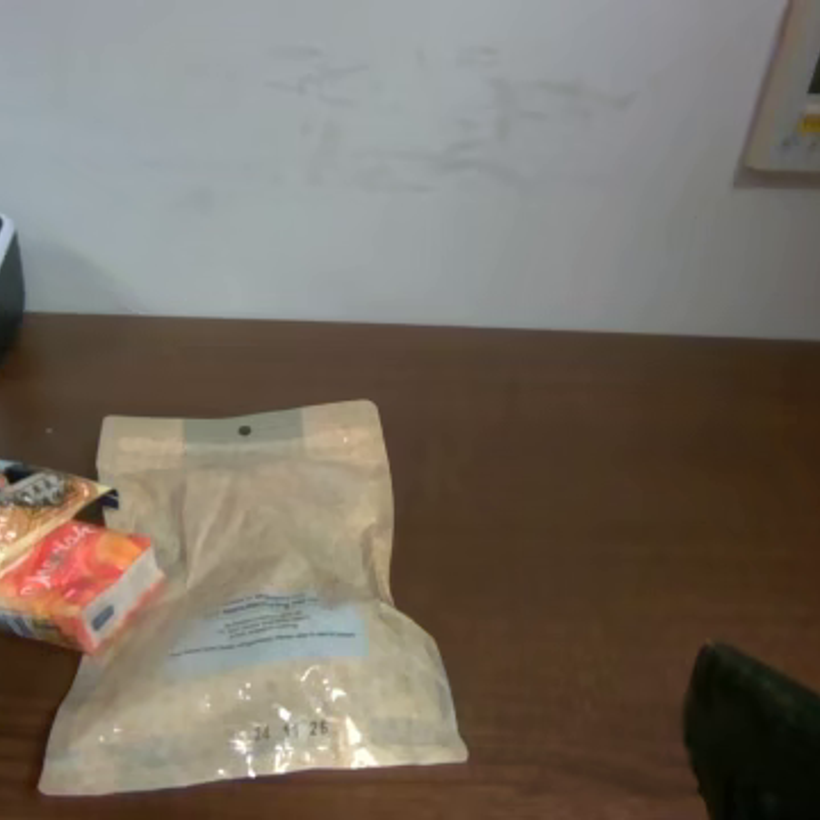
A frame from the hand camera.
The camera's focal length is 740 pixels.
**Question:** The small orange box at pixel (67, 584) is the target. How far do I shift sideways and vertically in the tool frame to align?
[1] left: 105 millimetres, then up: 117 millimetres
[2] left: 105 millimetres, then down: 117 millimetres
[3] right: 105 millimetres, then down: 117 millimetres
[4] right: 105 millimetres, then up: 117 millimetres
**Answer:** 2

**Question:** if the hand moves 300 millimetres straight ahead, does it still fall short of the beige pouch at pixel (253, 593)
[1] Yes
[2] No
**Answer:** 2

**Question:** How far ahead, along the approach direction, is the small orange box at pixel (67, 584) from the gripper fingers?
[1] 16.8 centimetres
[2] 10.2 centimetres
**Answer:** 1

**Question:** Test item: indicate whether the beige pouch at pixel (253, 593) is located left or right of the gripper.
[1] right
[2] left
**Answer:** 2

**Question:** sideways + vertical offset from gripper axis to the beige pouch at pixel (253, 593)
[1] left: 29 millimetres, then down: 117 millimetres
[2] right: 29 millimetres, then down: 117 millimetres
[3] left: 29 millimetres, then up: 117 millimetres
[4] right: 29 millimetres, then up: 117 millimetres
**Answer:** 1

